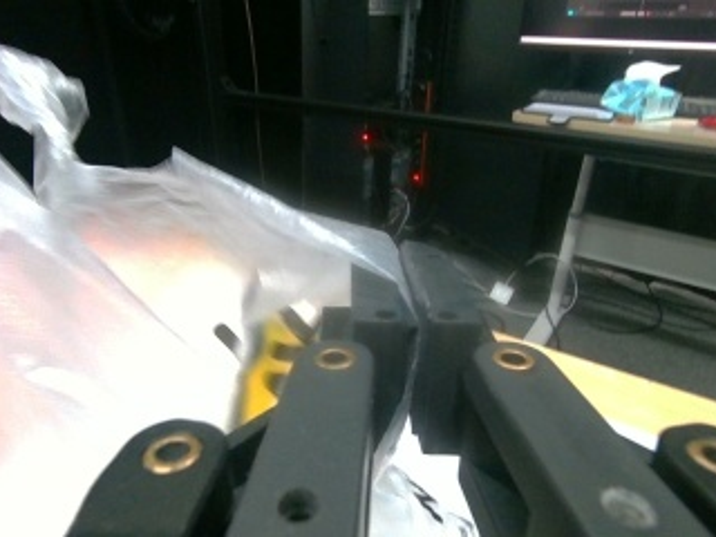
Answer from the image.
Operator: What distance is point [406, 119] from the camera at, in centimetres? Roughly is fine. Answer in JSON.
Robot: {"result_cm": 107}
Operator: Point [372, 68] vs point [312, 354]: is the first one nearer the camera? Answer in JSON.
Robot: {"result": false}
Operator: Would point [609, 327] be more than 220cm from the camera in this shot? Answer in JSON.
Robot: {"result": false}
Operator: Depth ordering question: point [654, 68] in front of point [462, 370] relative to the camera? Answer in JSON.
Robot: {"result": false}
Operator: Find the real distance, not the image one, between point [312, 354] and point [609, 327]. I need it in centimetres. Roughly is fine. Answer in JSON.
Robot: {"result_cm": 175}
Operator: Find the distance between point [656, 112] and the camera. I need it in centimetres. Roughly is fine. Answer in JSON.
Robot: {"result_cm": 108}
